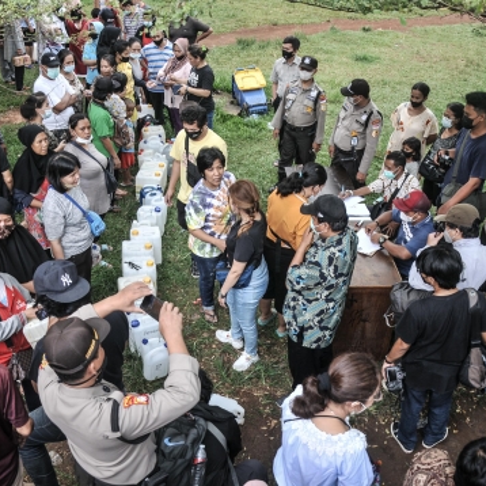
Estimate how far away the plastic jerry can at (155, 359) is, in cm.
475.0
